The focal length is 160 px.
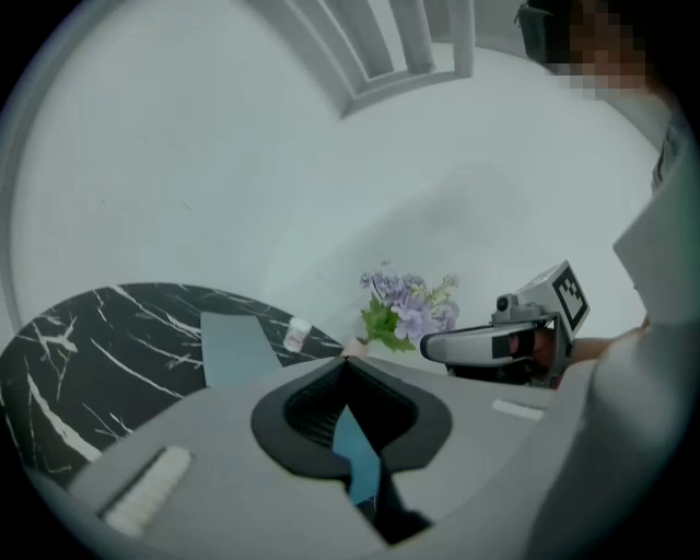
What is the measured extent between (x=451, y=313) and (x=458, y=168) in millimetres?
479

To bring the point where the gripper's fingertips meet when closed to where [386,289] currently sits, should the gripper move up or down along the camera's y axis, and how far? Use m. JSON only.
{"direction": "up", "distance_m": 0.034}

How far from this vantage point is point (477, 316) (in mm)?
372

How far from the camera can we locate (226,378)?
0.702ft

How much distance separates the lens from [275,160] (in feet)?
1.613

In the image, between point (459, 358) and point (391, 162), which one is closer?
point (459, 358)

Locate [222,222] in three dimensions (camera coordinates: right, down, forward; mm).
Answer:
(-405, -178, 446)

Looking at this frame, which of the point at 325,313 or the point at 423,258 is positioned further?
the point at 325,313

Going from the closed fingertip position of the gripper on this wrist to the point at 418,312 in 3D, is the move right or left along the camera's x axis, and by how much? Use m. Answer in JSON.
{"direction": "right", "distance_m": 0.100}

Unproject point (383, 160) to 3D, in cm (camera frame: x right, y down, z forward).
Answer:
(13.0, -42.7, 51.9)

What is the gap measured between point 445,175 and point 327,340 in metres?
0.659

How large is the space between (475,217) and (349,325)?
512mm

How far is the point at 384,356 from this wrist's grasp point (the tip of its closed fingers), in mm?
401

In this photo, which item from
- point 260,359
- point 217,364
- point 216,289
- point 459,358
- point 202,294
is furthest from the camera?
point 216,289

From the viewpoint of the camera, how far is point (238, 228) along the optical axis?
19.80 inches

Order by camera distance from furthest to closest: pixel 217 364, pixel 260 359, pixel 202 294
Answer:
pixel 202 294
pixel 260 359
pixel 217 364

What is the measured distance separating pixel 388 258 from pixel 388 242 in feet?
0.169

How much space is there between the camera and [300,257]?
63.3 centimetres

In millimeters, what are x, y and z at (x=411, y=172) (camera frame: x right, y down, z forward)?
(214, -351, 475)

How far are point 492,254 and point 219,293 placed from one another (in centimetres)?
84.5

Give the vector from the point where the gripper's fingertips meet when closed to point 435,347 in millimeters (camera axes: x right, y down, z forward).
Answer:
(71, 9, 21)

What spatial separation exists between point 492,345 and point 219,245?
26.59 inches

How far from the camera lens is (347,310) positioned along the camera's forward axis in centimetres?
54.1

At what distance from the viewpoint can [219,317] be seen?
1.142ft

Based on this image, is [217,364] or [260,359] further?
[260,359]

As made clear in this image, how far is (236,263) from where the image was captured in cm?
54.4

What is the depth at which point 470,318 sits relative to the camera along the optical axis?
0.379 metres
